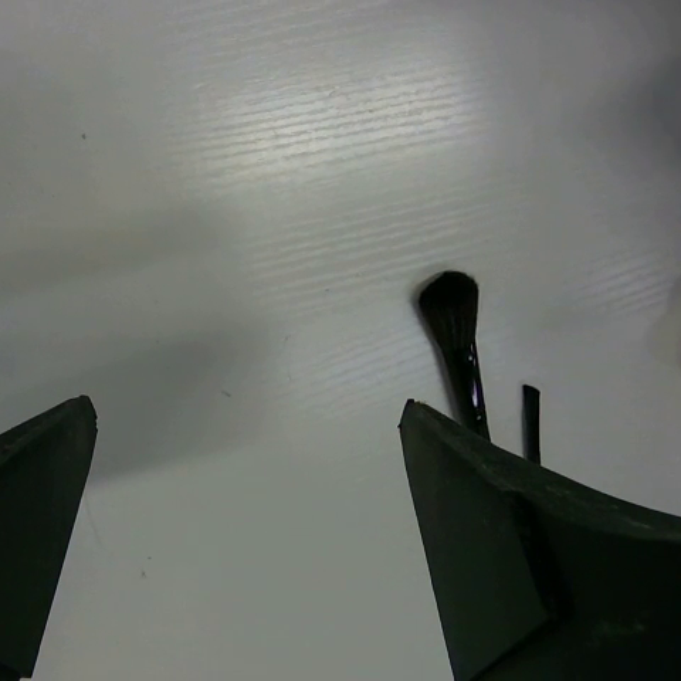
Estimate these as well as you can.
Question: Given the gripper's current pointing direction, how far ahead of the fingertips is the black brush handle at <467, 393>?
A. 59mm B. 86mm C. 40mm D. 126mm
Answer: A

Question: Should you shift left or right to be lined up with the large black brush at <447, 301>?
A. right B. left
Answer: A

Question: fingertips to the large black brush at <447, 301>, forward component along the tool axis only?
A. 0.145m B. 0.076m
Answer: B

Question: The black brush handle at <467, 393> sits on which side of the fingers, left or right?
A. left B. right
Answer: B

